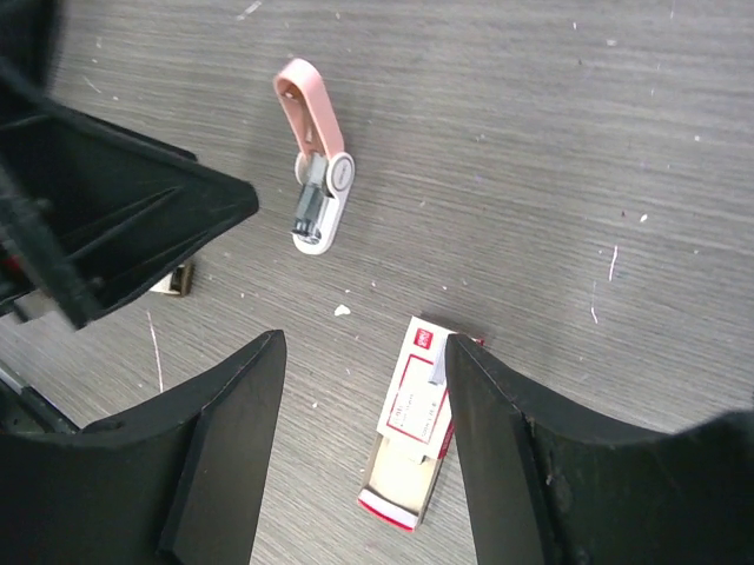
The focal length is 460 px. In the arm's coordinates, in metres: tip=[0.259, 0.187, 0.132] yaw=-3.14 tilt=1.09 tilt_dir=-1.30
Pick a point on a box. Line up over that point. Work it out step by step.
Box: pixel (415, 426)
Going straight down, the gripper lands at: (464, 348)
Gap right in the picture ≈ -0.026 m
Gap up in the picture ≈ -0.042 m
Picture right, in the arm's axes = (cos(yaw), sin(yaw)) = (cos(-3.14), sin(-3.14)) = (-1.000, -0.002)
Picture up, in the arm's axes = (-sin(yaw), cos(yaw)) = (0.002, -1.000)
Move = gap right × picture right + gap up × picture up = -0.026 × (-1.000, -0.002) + (-0.042) × (0.002, -1.000) = (0.026, 0.042) m
Goal = tip + move = (0.259, 0.187) + (0.026, 0.042) = (0.285, 0.229) m
Distance to move = √(0.026² + 0.042²) = 0.049 m
Lined up before moving (within 0.02 m)? 0.049 ≥ 0.02, so no
